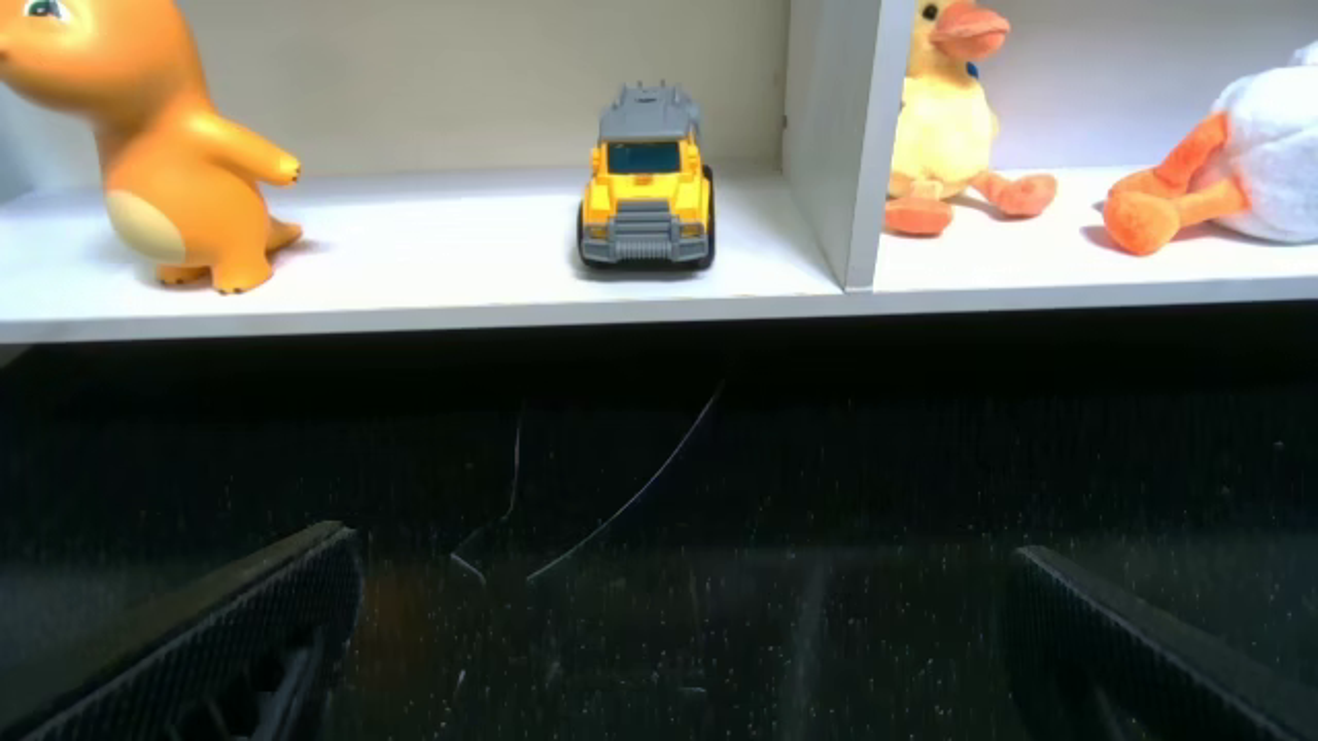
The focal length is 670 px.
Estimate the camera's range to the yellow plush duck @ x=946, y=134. About 0.331 m
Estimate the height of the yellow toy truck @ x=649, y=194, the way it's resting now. About 0.067 m
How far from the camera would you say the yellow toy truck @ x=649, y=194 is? About 0.281 m
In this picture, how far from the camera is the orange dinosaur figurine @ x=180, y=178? About 0.290 m
